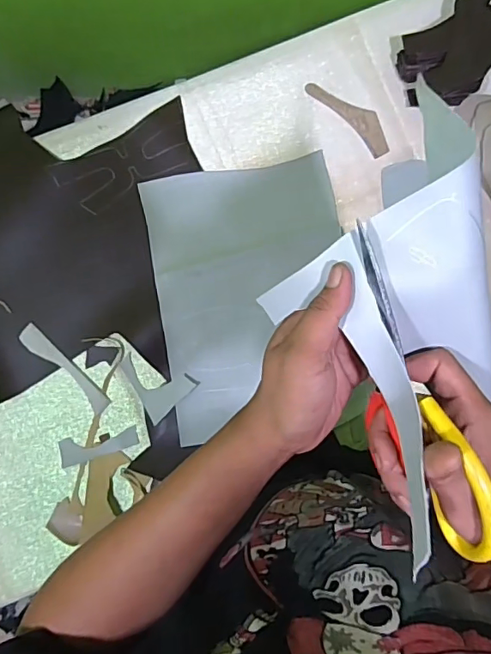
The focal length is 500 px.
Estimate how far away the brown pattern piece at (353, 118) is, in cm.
75.7
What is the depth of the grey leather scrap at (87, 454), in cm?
71.5
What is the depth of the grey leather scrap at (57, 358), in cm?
72.2
